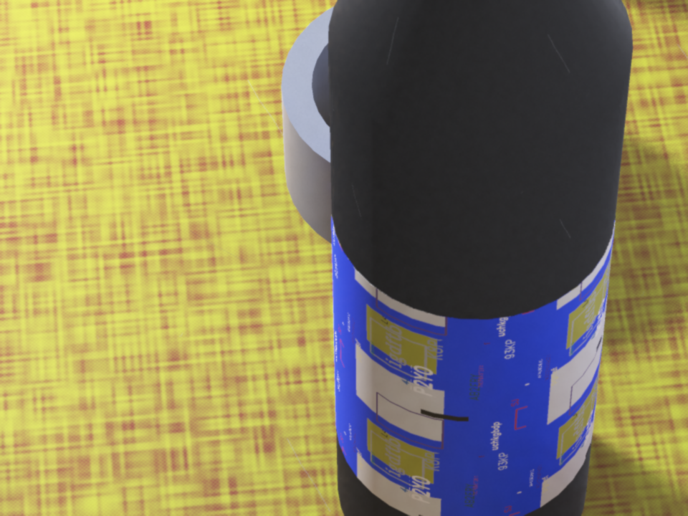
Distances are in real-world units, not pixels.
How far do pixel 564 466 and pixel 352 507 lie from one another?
8.1cm

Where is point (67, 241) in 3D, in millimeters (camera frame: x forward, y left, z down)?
(1065, 104, -6)

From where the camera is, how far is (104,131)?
109.8cm

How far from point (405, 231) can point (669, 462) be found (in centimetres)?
21.8

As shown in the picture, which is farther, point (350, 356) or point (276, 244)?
point (276, 244)

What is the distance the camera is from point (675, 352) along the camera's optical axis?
3.381 feet

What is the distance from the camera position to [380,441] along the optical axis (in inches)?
36.16

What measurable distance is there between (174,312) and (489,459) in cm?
18.0

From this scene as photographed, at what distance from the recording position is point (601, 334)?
0.906m

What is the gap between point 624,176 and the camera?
1.082 metres

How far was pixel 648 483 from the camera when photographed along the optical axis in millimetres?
996

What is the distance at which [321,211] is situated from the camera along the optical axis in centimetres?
105.3

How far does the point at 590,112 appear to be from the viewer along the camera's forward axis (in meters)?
0.793

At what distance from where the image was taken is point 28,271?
1.056 metres

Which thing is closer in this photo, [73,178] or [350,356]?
[350,356]

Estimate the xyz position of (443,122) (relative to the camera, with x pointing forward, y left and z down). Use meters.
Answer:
(0.784, -0.028, -0.038)

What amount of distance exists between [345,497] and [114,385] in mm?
104

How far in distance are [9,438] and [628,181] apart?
0.257 metres

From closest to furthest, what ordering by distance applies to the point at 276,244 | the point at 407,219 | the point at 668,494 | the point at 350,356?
the point at 407,219
the point at 350,356
the point at 668,494
the point at 276,244

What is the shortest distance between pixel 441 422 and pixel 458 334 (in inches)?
1.90

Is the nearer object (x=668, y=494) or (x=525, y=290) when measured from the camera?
(x=525, y=290)

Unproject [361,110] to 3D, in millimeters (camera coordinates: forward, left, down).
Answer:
(797, -5, -42)

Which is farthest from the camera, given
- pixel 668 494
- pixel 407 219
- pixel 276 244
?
pixel 276 244
